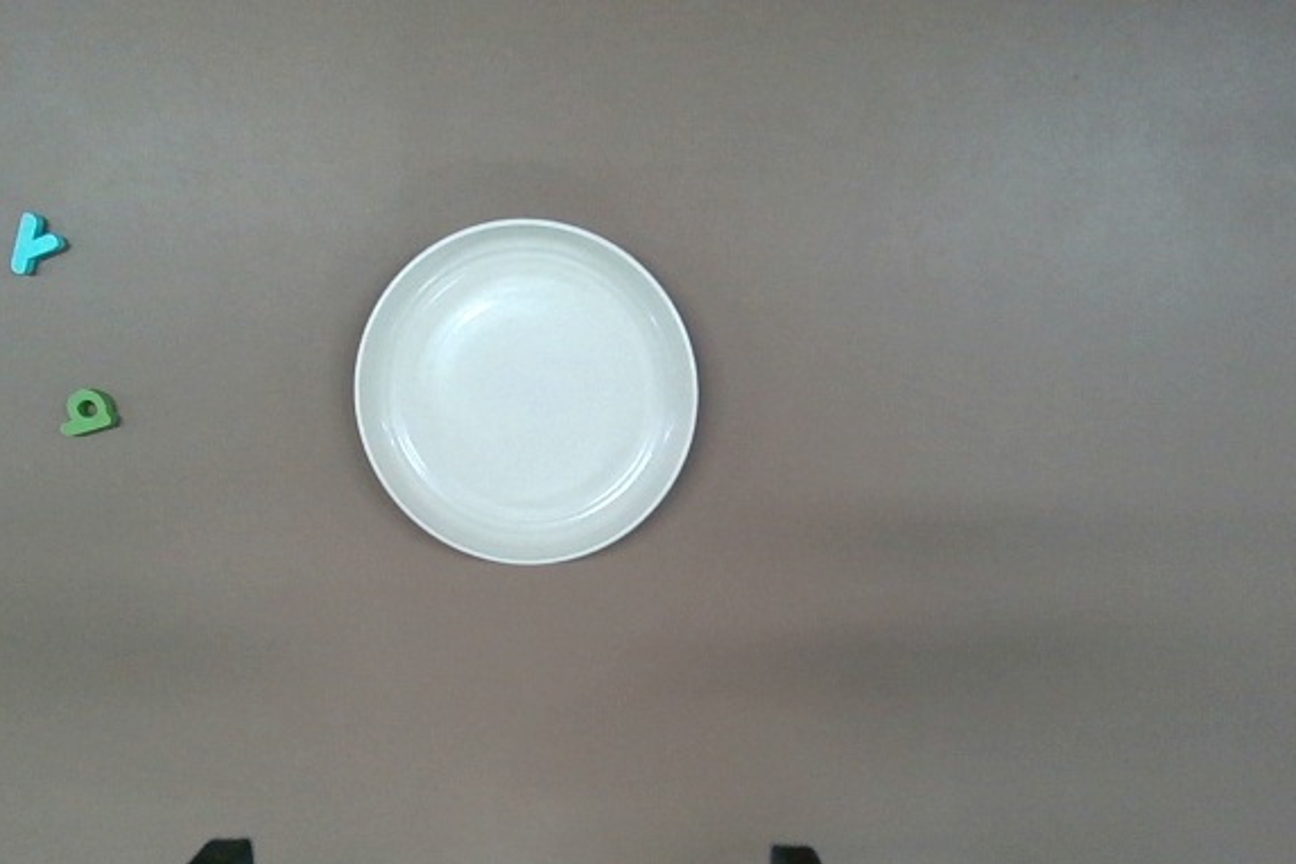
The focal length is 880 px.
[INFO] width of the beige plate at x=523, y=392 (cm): 19.9
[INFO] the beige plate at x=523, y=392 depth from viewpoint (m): 0.525
